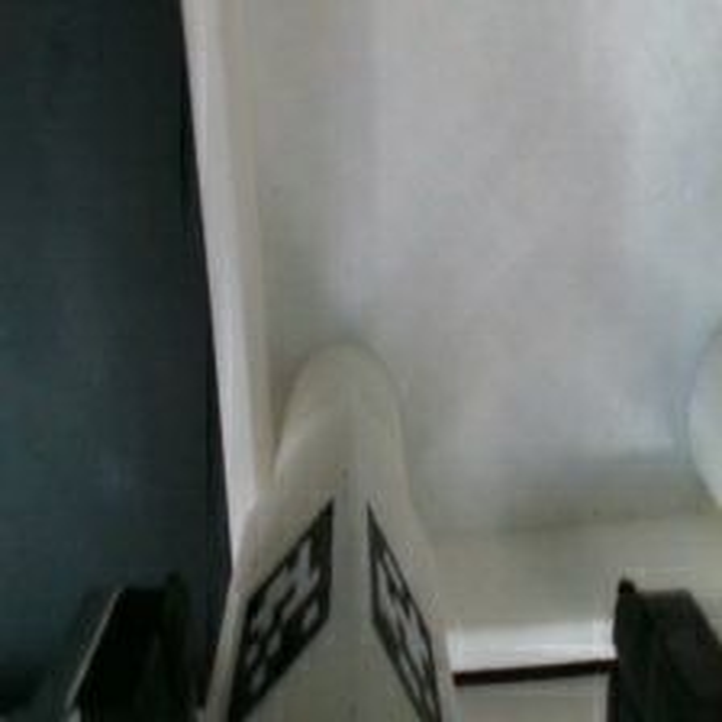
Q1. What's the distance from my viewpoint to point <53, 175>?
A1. Roughly 128 millimeters.

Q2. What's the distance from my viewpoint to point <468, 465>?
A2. Roughly 145 millimeters.

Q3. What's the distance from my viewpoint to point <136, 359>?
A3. Roughly 138 millimeters.

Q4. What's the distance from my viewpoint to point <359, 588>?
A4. Roughly 76 millimeters.

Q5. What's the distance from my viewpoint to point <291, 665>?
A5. Roughly 73 millimeters.

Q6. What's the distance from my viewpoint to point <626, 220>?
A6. Roughly 134 millimeters.

